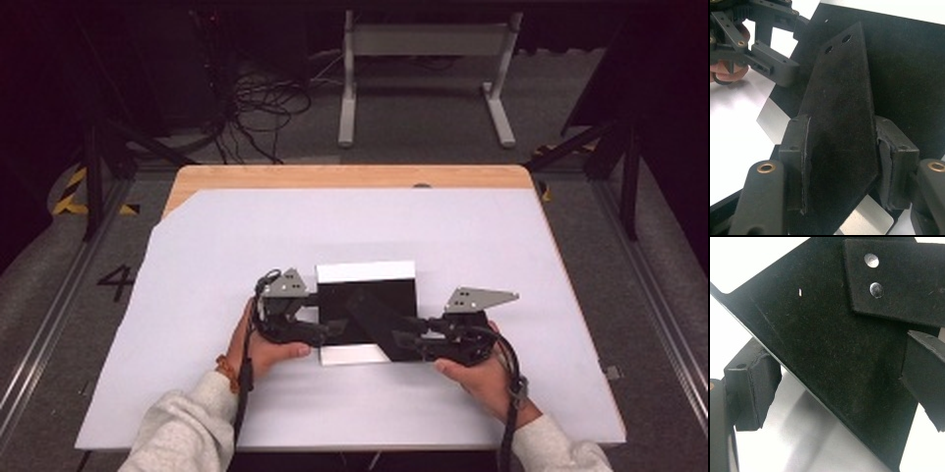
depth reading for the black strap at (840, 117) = 10.8 cm
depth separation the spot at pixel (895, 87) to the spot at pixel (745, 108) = 12.6 cm
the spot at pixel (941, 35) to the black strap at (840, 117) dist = 6.1 cm
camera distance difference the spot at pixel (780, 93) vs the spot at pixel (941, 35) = 10.1 cm
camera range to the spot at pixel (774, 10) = 20.5 cm
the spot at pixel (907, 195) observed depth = 7.5 cm
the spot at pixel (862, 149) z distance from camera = 8.8 cm
